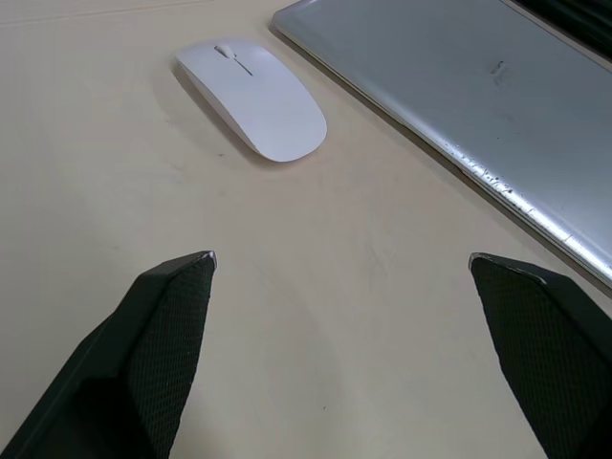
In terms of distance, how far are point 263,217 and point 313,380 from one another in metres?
0.088

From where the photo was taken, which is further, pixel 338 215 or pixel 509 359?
pixel 338 215

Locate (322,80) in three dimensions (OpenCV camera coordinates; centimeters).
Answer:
(1.2, -10.7, 27.2)

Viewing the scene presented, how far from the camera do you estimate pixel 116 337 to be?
0.199ft

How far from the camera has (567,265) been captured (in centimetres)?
22.1

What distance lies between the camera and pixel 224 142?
0.744 feet

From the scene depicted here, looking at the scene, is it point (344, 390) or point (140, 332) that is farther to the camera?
point (344, 390)

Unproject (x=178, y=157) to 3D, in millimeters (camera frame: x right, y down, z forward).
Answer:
(-74, -41, 216)

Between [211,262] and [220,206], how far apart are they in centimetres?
10.8

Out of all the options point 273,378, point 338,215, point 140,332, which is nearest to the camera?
point 140,332

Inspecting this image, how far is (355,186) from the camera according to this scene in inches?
9.00

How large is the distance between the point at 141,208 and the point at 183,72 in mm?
116

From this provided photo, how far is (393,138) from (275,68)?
9.0 centimetres

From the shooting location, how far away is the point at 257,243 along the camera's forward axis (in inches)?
7.65

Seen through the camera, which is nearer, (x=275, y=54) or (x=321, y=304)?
(x=321, y=304)

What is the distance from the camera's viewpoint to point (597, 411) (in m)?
0.060

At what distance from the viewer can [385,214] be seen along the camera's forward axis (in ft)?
0.725

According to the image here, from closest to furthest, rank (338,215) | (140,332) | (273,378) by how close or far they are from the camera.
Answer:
(140,332), (273,378), (338,215)

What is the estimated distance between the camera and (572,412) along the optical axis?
0.205 ft

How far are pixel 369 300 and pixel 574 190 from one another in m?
0.161

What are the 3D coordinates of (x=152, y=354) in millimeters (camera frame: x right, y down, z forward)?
(-26, 21, 64)

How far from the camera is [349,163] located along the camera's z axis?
23.9cm

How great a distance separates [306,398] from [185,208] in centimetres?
11.2
